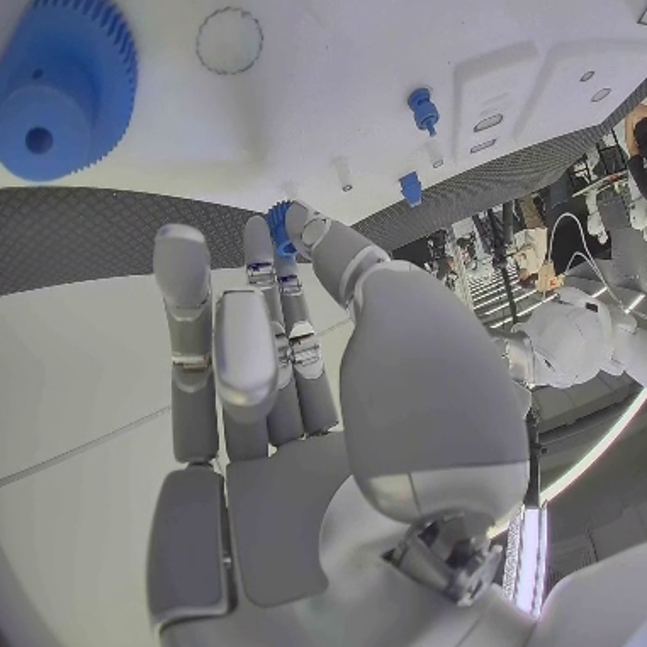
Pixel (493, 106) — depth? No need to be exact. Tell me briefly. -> It's roughly 10 centimetres from the lens.
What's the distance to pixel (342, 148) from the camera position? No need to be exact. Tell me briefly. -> Maybe 14 centimetres.
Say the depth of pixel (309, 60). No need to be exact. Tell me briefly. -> 7 centimetres.
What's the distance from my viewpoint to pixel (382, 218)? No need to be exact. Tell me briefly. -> About 32 centimetres.
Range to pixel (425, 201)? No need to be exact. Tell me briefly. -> Roughly 30 centimetres.
